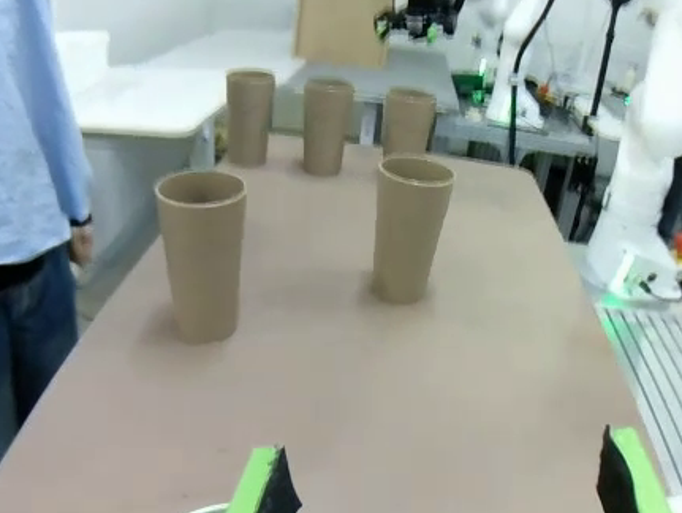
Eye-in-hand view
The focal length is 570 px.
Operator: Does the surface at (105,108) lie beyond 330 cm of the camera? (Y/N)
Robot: N
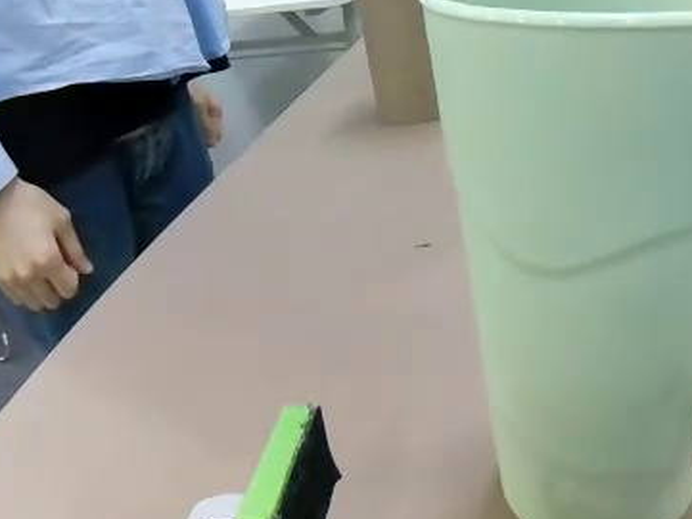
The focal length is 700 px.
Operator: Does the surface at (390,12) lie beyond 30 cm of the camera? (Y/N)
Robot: Y
